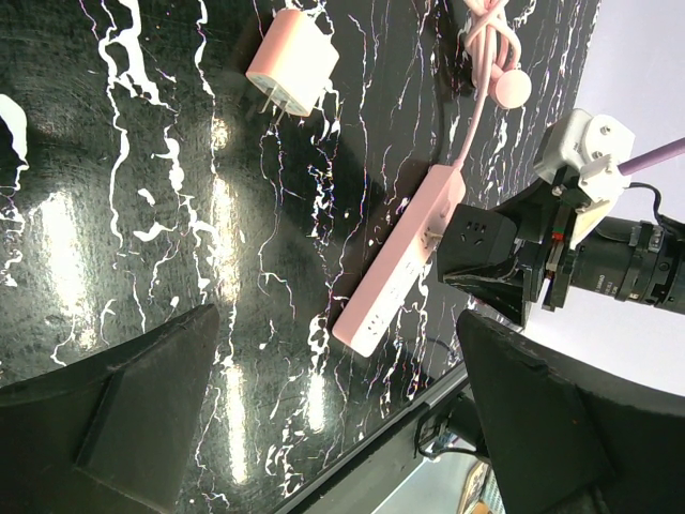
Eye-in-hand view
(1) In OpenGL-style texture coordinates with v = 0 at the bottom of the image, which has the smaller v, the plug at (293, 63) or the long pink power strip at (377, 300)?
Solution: the long pink power strip
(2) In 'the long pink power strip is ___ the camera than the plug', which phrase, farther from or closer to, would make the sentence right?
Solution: farther from
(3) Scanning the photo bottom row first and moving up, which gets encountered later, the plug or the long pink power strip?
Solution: the plug
